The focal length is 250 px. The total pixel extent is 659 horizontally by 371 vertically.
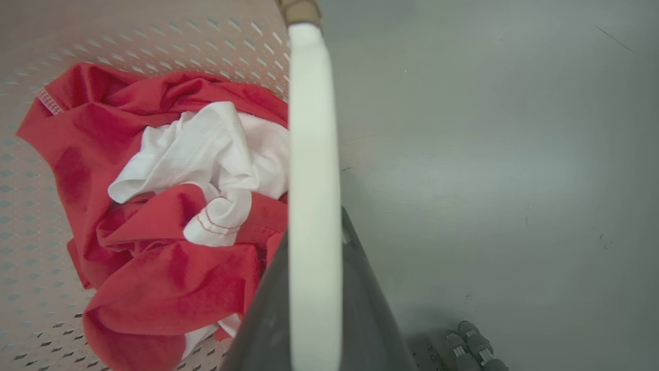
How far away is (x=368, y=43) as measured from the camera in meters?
0.345
